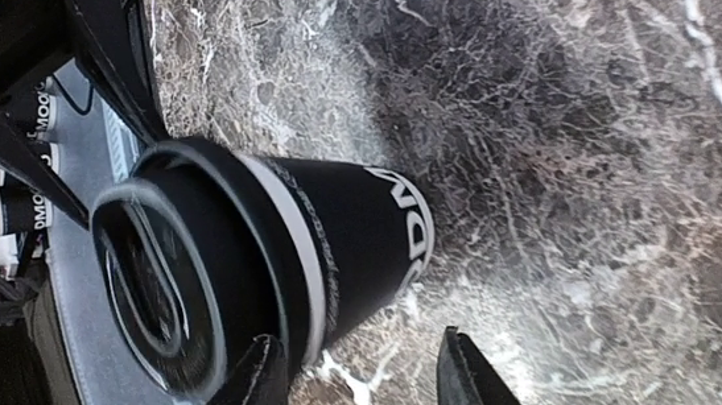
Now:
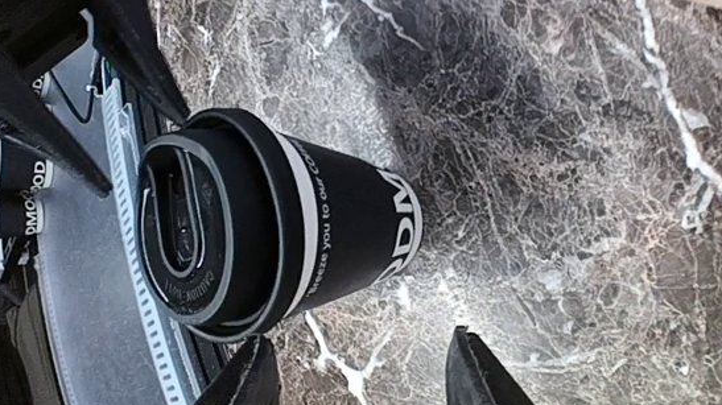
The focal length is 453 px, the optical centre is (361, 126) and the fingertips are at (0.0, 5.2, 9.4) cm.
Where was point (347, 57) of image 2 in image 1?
[345, 36]
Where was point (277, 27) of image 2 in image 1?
[271, 5]
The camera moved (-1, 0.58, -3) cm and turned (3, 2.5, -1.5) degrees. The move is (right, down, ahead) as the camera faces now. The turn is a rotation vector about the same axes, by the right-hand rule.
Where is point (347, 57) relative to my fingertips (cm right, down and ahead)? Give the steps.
Same point in image 1: (345, 36)
Lens distortion: small
Corrected for the turn = (345, 36) rotated by (-3, -2.5, 1.5) degrees = (327, 60)
Parallax in x = 327 - 347 = -20 px
Pixels from centre = 327 - 361 = -34 px
Depth = (focal length * move right - pixels from centre * move ahead) / parallax = (453 * (-1) - (-34) * (-3)) / (-20) = (-453 - 102) / (-20) = -555 / (-20) = 27.8 cm
Right of the camera = (x - centre x) * depth / focal length = (347 - 361) * 27.8 / 453 = -0.9 cm
Down from the camera = (y - centre y) * depth / focal length = (57 - 126) * 27.8 / 453 = -4.2 cm
Offset = (right, down, depth) - fingertips = (-0.9, -4.2, 27.8) - (0.0, 5.2, 9.4) = (-0.9, -9.4, 18.4) cm
If I closed now, would that point be between the fingertips? no
